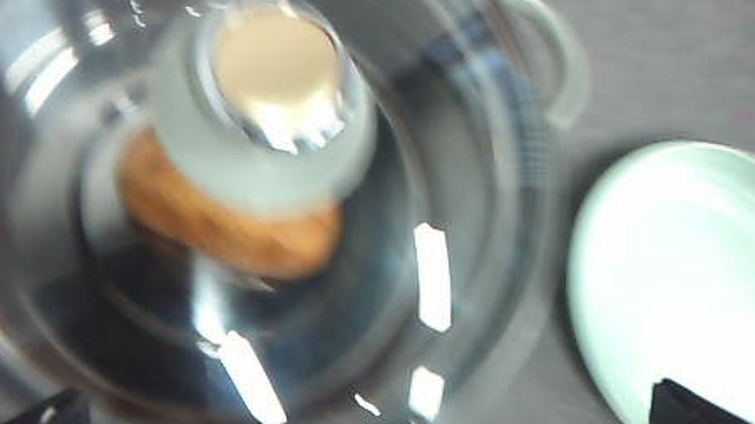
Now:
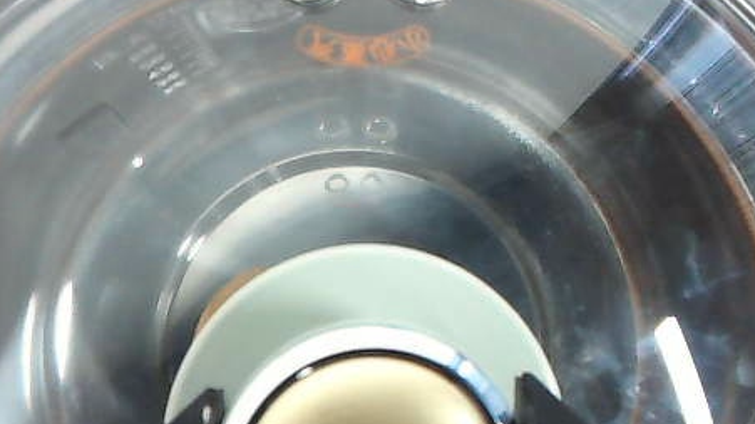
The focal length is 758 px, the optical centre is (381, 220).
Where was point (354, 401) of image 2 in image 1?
[276, 26]
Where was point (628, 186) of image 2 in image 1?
[411, 103]
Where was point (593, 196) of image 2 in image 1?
[389, 119]
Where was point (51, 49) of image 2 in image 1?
out of view
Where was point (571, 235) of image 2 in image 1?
[374, 147]
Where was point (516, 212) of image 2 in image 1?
hidden
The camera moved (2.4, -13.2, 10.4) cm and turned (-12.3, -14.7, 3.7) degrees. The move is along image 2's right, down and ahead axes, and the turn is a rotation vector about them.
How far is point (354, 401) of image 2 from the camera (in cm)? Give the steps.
Match in image 1: (276, 26)
Lens distortion: small
With the camera's turn undone = (276, 26) rotated by (12.3, 14.7, -3.7) degrees = (453, -158)
Parallax in y = -158 - 401 = -559 px
Pixels from centre = -158 - 220 = -378 px
Depth = (focal length × move down - pixels from centre × move ahead) / parallax = (758 × (-13.2) - (-378) × 10.4) / (-559) = (-10005.6 - (-3931.2)) / (-559) = -6074.4 / (-559) = 10.9 cm
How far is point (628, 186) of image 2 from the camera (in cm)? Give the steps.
Match in image 1: (411, 103)
Lens distortion: small
With the camera's turn undone = (411, 103) rotated by (12.3, 14.7, -3.7) degrees = (607, -91)
Parallax in y = -91 - 186 = -277 px
Pixels from centre = -91 - 220 = -311 px
Depth = (focal length × move down - pixels from centre × move ahead) / parallax = (758 × (-13.2) - (-311) × 10.4) / (-277) = (-10005.6 - (-3234.4)) / (-277) = -6771.2 / (-277) = 24.4 cm
